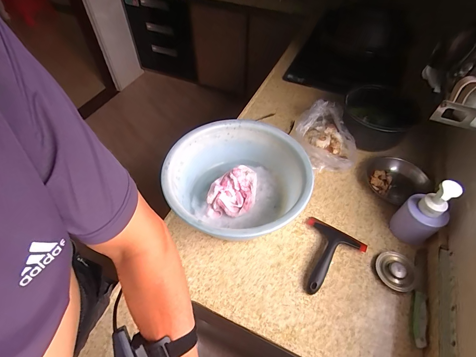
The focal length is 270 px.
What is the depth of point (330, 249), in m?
0.570
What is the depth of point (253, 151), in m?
0.576
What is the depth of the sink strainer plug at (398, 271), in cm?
56.5
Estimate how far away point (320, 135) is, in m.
0.714
